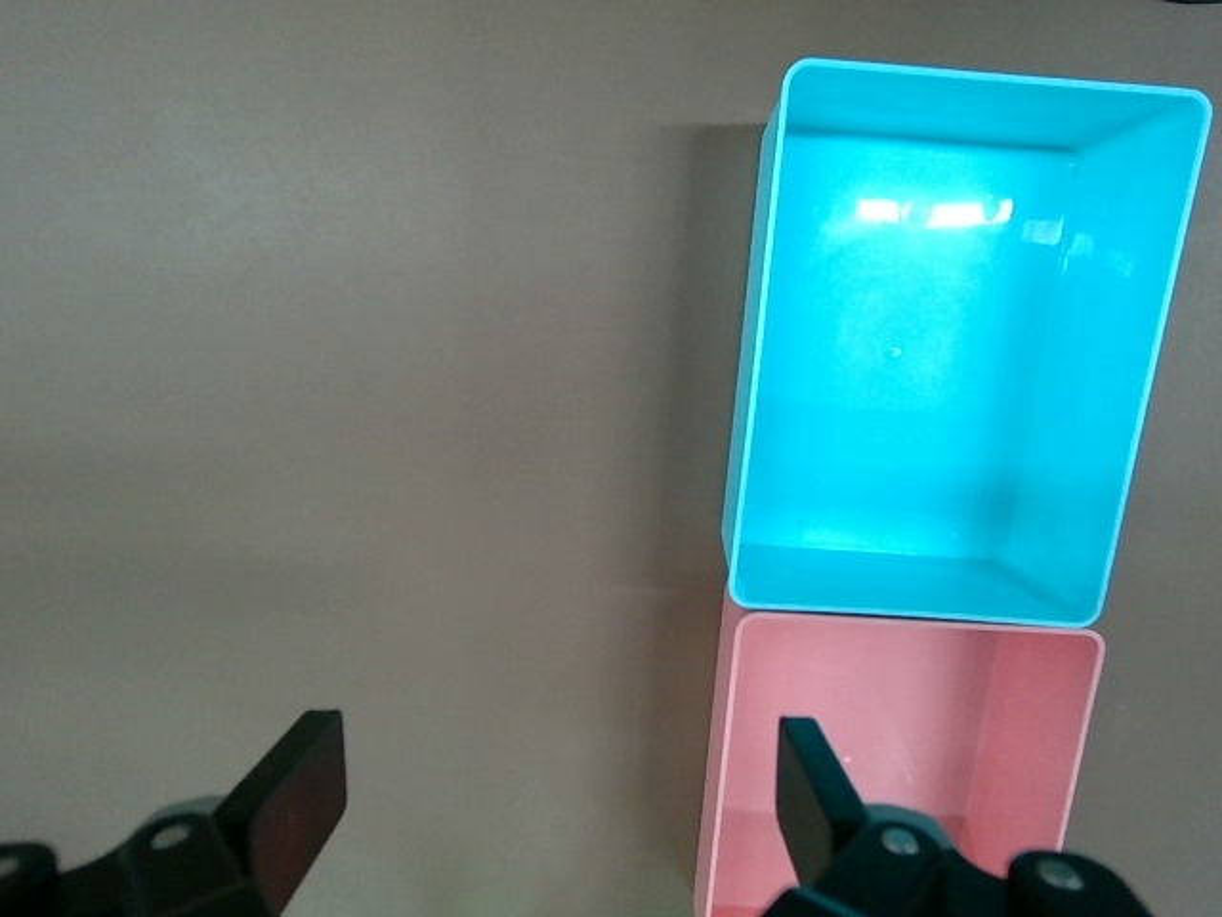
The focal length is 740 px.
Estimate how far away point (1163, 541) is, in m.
0.56
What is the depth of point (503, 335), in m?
0.53
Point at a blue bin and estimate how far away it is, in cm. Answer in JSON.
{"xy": [969, 239], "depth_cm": 51.4}
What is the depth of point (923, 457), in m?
0.55
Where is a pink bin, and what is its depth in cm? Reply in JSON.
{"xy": [951, 721], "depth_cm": 58.6}
